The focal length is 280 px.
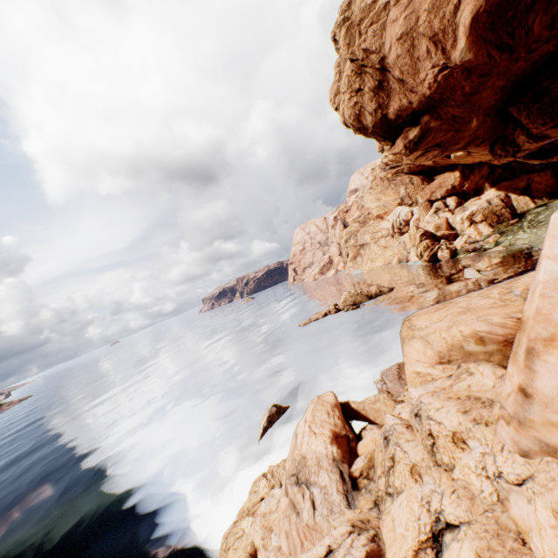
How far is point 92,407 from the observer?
5194 cm

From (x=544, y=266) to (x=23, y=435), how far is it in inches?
3033

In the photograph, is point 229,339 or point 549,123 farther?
point 229,339

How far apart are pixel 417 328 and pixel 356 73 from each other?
33.0m

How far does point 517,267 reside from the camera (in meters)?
34.0

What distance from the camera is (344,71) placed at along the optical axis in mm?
33875

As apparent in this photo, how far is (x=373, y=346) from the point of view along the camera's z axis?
28219mm

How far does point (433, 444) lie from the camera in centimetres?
589

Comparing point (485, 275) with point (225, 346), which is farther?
point (225, 346)

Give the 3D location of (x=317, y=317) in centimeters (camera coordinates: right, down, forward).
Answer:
(674, 674, 4850)

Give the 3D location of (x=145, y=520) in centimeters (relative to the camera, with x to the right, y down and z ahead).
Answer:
(-803, 1453, 1675)

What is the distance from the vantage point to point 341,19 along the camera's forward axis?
38.8 m

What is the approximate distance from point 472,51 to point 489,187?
156 feet

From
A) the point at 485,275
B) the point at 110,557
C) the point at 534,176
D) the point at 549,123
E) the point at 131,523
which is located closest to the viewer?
the point at 110,557

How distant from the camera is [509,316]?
6.27 meters

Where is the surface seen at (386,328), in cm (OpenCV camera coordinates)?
(1221, 558, 3162)

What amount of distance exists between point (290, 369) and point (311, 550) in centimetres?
2553

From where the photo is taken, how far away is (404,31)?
24641 mm

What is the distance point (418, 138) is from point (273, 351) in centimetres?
3199

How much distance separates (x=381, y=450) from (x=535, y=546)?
3.22 m

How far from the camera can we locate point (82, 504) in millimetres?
21297

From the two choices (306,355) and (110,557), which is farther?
(306,355)

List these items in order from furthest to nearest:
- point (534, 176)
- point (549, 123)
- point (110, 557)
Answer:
1. point (534, 176)
2. point (549, 123)
3. point (110, 557)
